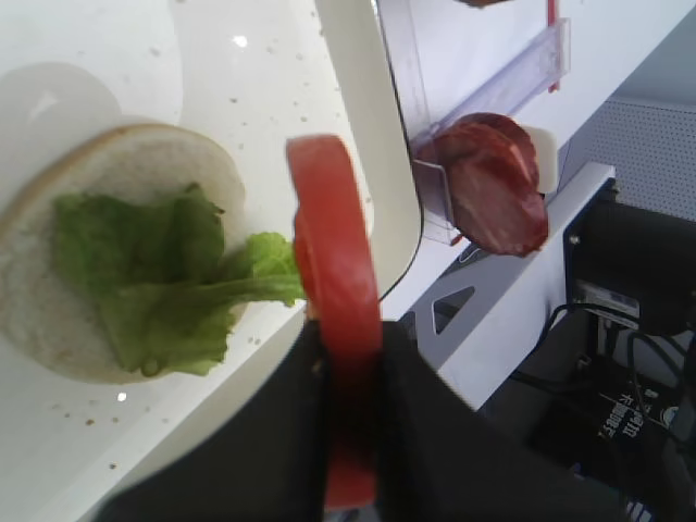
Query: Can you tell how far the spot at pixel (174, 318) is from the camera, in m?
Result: 0.168m
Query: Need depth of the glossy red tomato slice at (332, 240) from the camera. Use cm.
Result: 10.0cm
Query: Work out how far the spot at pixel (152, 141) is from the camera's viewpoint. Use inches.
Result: 6.5in
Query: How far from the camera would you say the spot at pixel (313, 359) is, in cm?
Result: 9.7cm
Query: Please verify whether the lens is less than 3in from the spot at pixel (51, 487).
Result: no
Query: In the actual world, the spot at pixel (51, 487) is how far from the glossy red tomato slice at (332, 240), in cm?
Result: 16.1cm
